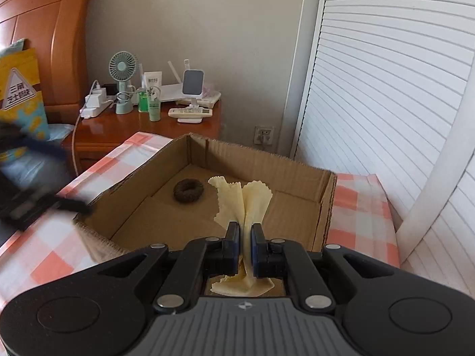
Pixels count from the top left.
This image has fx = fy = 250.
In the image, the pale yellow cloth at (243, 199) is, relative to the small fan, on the right.
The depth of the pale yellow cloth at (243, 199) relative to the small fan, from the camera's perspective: closer.
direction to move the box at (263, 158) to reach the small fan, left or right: left
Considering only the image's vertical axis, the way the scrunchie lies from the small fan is down.
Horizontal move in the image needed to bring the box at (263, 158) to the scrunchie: left.
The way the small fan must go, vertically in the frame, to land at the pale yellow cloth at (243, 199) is down.
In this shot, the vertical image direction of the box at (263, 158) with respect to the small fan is down.
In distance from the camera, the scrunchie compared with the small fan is closer.
